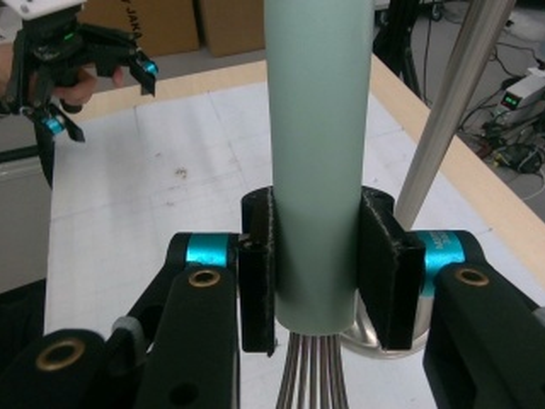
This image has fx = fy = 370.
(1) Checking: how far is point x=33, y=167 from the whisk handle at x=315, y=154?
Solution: 1605 mm or so.
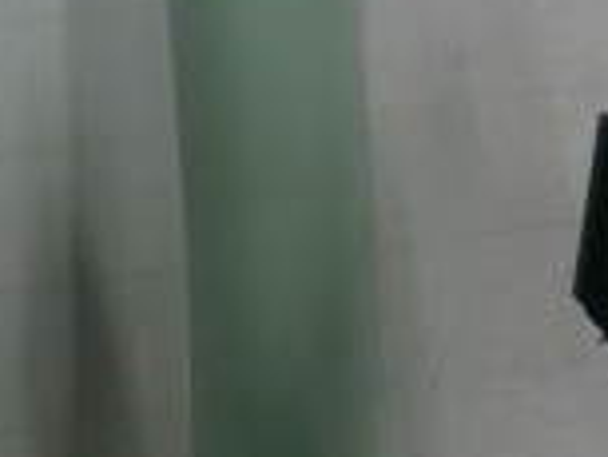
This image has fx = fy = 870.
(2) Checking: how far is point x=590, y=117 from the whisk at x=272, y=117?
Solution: 54 mm or so.
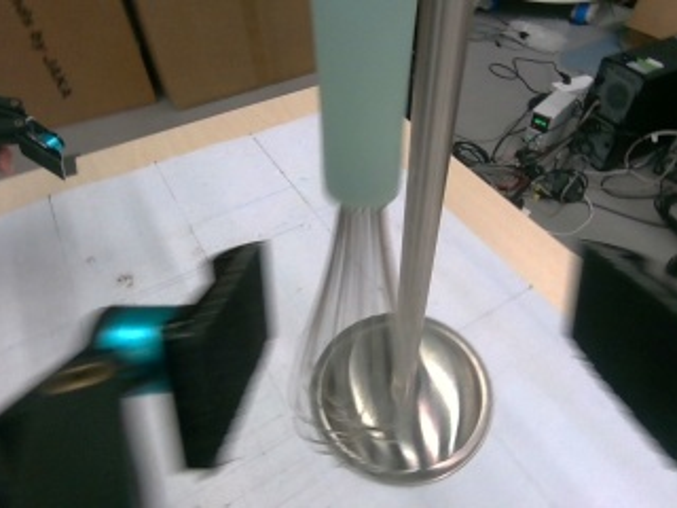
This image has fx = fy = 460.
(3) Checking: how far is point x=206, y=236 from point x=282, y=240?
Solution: 82 mm or so.
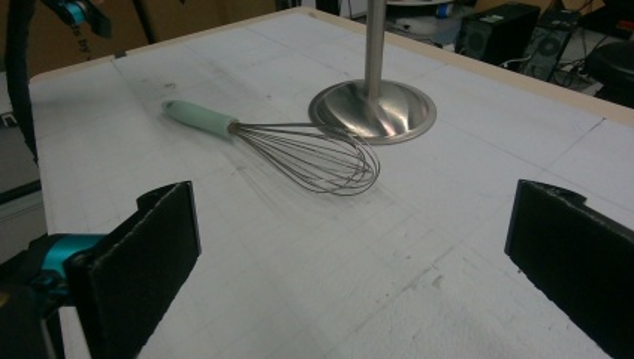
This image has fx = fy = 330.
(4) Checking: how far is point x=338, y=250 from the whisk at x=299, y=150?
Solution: 129 mm or so.
